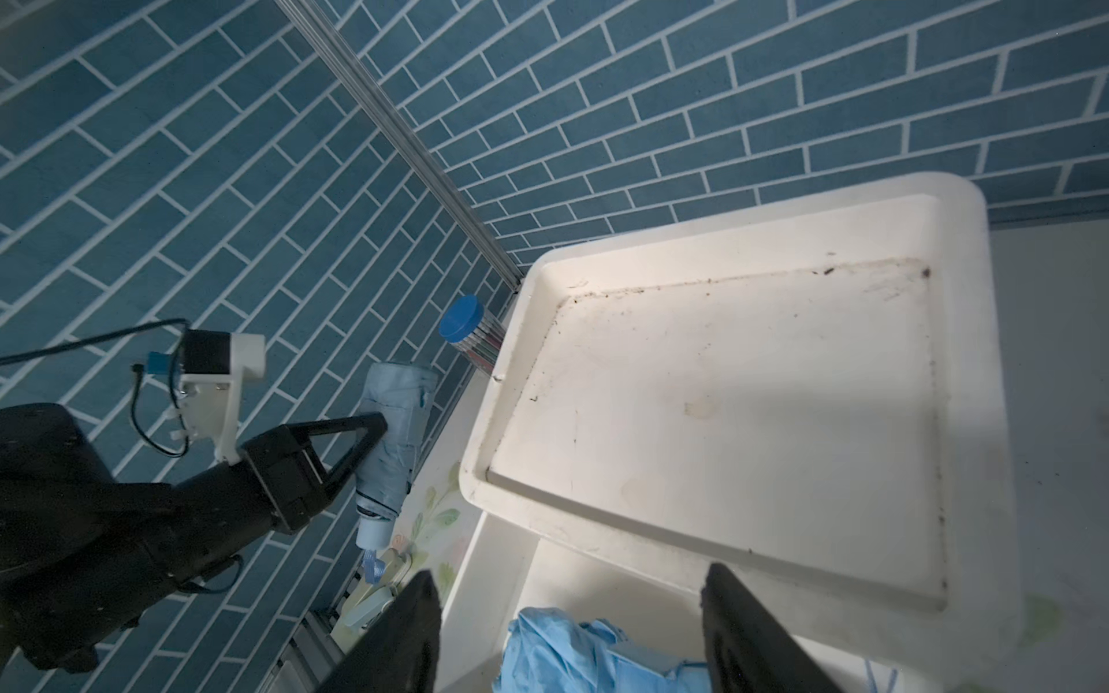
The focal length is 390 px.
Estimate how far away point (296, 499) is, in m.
0.272
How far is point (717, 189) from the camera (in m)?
0.583
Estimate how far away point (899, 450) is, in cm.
16.5
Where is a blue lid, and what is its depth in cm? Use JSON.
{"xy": [464, 313], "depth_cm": 51.7}
